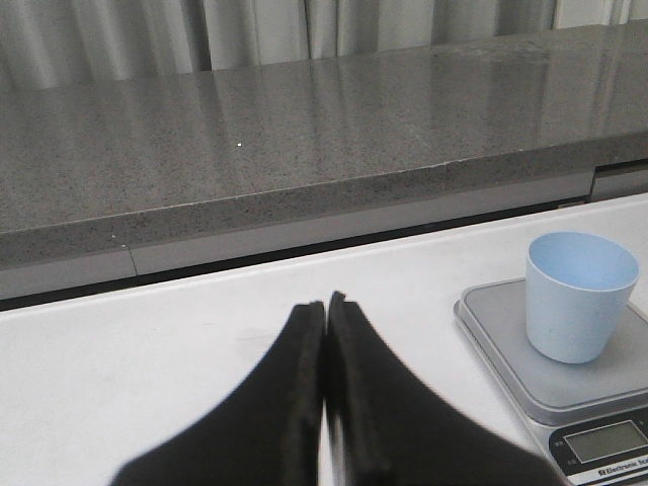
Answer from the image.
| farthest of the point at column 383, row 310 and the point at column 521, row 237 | The point at column 521, row 237. |
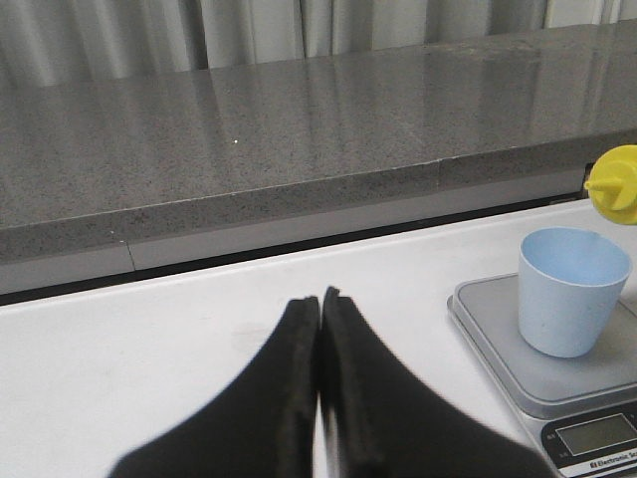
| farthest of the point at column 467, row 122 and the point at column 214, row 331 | The point at column 467, row 122. |
